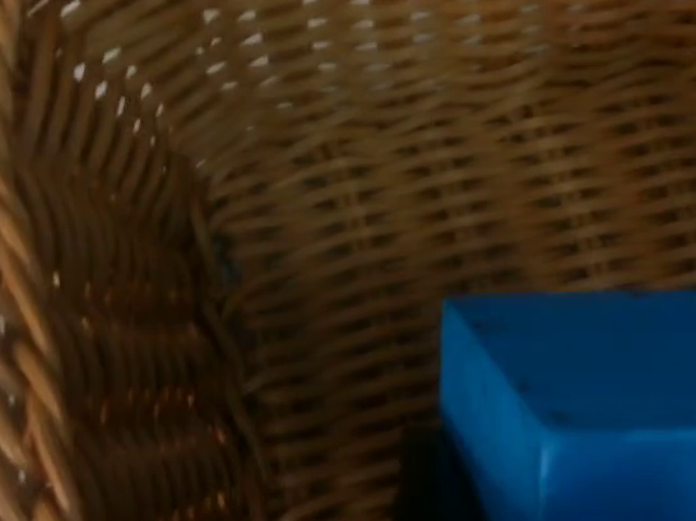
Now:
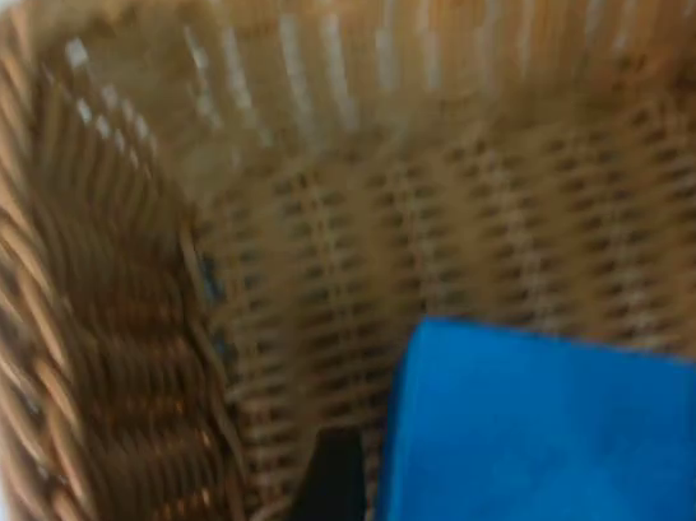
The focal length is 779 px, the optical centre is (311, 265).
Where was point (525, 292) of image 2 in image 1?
[584, 269]
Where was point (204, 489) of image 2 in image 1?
[219, 493]
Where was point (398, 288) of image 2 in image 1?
[434, 269]
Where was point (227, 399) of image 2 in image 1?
[244, 390]
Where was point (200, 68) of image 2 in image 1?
[210, 24]
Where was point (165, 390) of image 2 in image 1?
[172, 382]
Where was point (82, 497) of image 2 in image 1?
[66, 505]
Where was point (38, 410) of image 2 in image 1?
[16, 402]
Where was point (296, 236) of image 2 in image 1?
[320, 212]
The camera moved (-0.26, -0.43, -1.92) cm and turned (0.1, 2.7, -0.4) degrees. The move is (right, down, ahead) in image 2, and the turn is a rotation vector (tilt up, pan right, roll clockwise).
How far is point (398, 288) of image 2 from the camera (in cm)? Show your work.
Match in image 1: (434, 269)
Lens distortion: small
With the camera's turn undone = (434, 269) rotated by (-0.1, -2.7, 0.4) degrees = (397, 271)
Disparity in y = 271 - 288 = -17 px
Pixels from centre = 271 - 265 = 6 px
Depth = (focal length · move down - pixels from centre · move ahead) / disparity = (779 · (-0.43) - 6 · (-1.92)) / (-17) = (-334.97 - (-11.52)) / (-17) = -323.45 / (-17) = 19.0 cm
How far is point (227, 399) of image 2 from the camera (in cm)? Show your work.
Match in image 1: (244, 390)
Lens distortion: small
With the camera's turn undone = (244, 390) rotated by (-0.1, -2.7, 0.4) degrees = (206, 391)
Disparity in x = 206 - 227 = -21 px
Pixels from centre = 206 - 311 = -105 px
Depth = (focal length · move right - pixels from centre · move ahead) / disparity = (779 · (-0.26) - (-105) · (-1.92)) / (-21) = (-202.54 - 201.6) / (-21) = -404.14 / (-21) = 19.2 cm
